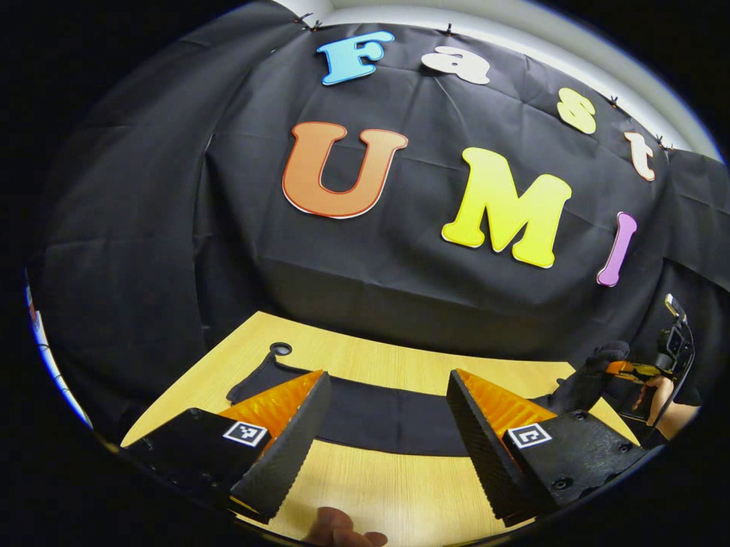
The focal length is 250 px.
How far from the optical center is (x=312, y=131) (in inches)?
21.38

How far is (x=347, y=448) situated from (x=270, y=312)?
0.52 m

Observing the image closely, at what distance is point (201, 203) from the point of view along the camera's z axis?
611 mm

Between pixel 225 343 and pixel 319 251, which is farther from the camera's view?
pixel 319 251

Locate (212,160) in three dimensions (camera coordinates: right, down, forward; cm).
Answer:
(-49.2, -39.5, 57.5)

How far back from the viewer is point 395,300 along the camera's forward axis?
0.63m

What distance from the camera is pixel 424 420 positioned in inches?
15.07

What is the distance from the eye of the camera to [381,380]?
1.641ft

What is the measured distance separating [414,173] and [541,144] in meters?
0.40

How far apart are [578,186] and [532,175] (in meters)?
0.17

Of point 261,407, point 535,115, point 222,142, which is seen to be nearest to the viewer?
point 261,407

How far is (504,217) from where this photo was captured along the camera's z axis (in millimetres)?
533

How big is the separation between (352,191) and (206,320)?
71.6 cm

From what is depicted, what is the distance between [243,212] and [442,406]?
0.75m

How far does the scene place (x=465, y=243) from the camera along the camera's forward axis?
0.56m

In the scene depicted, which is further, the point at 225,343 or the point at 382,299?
the point at 382,299

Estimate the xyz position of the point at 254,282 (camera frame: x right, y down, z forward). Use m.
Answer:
(-0.340, 0.031, 0.690)

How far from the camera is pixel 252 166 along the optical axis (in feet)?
1.90

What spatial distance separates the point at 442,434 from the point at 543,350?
0.53 m

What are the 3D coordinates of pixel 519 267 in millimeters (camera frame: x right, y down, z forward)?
(412, -20, 557)

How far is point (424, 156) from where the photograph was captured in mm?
528

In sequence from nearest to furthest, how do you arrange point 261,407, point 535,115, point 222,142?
point 261,407 → point 535,115 → point 222,142
